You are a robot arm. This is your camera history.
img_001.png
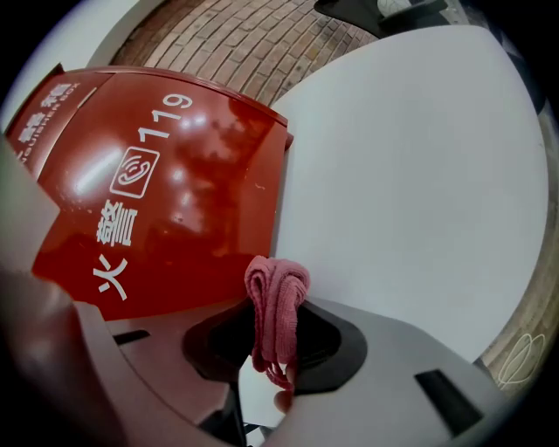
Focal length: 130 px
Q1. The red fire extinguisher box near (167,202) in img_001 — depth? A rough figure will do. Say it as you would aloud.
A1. nine centimetres

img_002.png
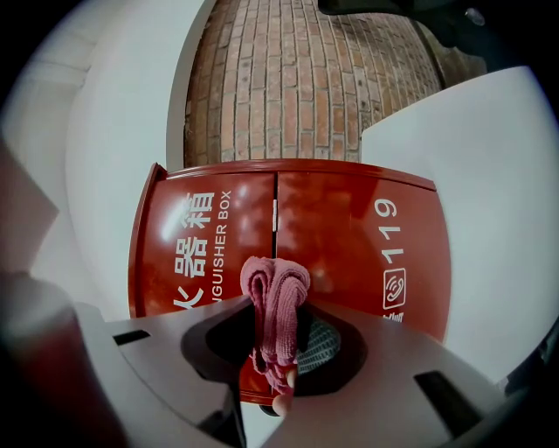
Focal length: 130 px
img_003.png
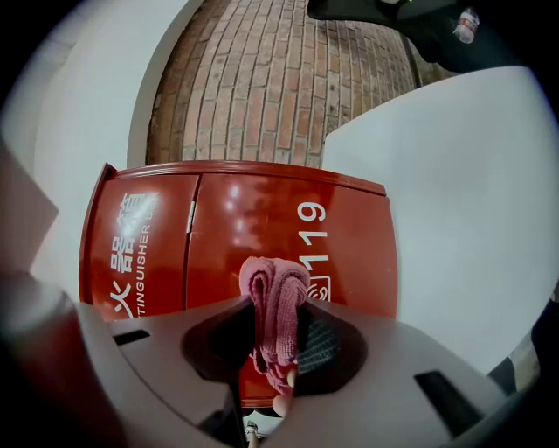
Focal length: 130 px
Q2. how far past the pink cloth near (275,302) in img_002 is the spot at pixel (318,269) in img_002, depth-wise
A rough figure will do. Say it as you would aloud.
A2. five centimetres

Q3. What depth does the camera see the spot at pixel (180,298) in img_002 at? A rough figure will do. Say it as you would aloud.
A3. thirteen centimetres

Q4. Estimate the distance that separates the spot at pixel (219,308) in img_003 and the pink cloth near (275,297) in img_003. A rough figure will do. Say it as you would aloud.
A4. four centimetres

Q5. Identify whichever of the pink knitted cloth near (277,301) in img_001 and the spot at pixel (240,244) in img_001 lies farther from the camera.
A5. the spot at pixel (240,244) in img_001

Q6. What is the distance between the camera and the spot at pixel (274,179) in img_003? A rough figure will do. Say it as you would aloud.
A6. sixteen centimetres

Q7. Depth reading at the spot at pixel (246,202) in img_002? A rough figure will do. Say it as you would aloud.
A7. fifteen centimetres

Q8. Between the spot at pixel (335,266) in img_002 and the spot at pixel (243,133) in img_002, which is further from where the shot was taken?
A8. the spot at pixel (243,133) in img_002

